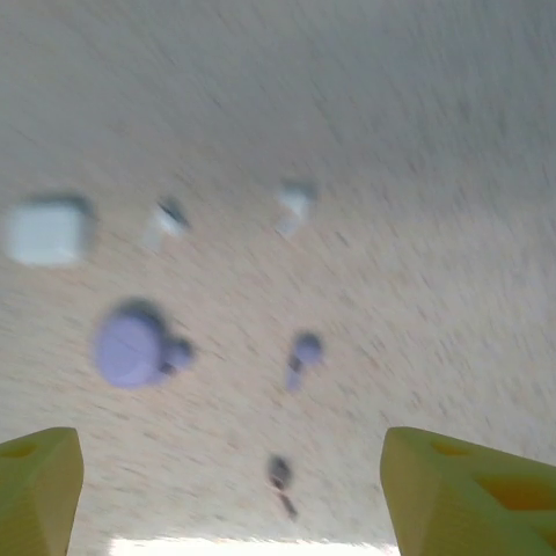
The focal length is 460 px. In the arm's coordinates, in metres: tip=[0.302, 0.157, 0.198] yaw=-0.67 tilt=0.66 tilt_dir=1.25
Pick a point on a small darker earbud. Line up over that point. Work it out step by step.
Small darker earbud: at (280, 475)
Going straight down, the gripper lands at: (309, 388)
Gap right in the image ≈ -0.019 m
Gap up in the image ≈ -0.051 m
Image right, in the arm's axes = (cos(yaw), sin(yaw)) = (cos(-0.67), sin(-0.67)) = (0.784, -0.621)
Image up, in the arm's axes = (-sin(yaw), cos(yaw)) = (0.621, 0.784)
Move = gap right × image right + gap up × image up = -0.019 × (0.784, -0.621) + (-0.051) × (0.621, 0.784) = (-0.047, -0.028) m
Target = tip + move = (0.302, 0.157) + (-0.047, -0.028) = (0.255, 0.129) m
Distance to move = √((-0.047)² + (-0.028)²) = 0.055 m
Lined up before moving (within 0.02 m)? 0.055 ≥ 0.02, so no
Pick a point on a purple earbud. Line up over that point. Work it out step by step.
Purple earbud: at (302, 353)
Going straight down, the gripper lands at: (309, 388)
Gap right in the image ≈ -0.003 m
Gap up in the image ≈ 0.020 m
Image right, in the arm's axes = (cos(yaw), sin(yaw)) = (cos(-0.67), sin(-0.67)) = (0.784, -0.621)
Image up, in the arm's axes = (-sin(yaw), cos(yaw)) = (0.621, 0.784)
Move = gap right × image right + gap up × image up = -0.003 × (0.784, -0.621) + 0.020 × (0.621, 0.784) = (0.010, 0.018) m
Target = tip + move = (0.302, 0.157) + (0.010, 0.018) = (0.312, 0.175) m
Distance to move = √(0.010² + 0.018²) = 0.021 m
Lined up before moving (within 0.02 m)? 0.021 ≥ 0.02, so no
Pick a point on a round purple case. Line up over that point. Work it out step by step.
Round purple case: at (131, 349)
Going straight down, the gripper lands at: (309, 388)
Gap right in the image ≈ -0.105 m
Gap up in the image ≈ 0.024 m
Image right, in the arm's axes = (cos(yaw), sin(yaw)) = (cos(-0.67), sin(-0.67)) = (0.784, -0.621)
Image up, in the arm's axes = (-sin(yaw), cos(yaw)) = (0.621, 0.784)
Move = gap right × image right + gap up × image up = -0.105 × (0.784, -0.621) + 0.024 × (0.621, 0.784) = (-0.067, 0.084) m
Target = tip + move = (0.302, 0.157) + (-0.067, 0.084) = (0.235, 0.241) m
Distance to move = √((-0.067)² + 0.084²) = 0.107 m
Lined up before moving (within 0.02 m)? 0.107 ≥ 0.02, so no
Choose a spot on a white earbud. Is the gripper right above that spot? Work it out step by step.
White earbud: at (166, 221)
Going straight down, the gripper lands at: (309, 388)
Gap right in the image ≈ -0.086 m
Gap up in the image ≈ 0.105 m
Image right, in the arm's axes = (cos(yaw), sin(yaw)) = (cos(-0.67), sin(-0.67)) = (0.784, -0.621)
Image up, in the arm's axes = (-sin(yaw), cos(yaw)) = (0.621, 0.784)
Move = gap right × image right + gap up × image up = -0.086 × (0.784, -0.621) + 0.105 × (0.621, 0.784) = (-0.002, 0.136) m
Target = tip + move = (0.302, 0.157) + (-0.002, 0.136) = (0.300, 0.293) m
Distance to move = √((-0.002)² + 0.136²) = 0.136 m
Lined up (within 0.02 m)? 0.136 ≥ 0.02, so no
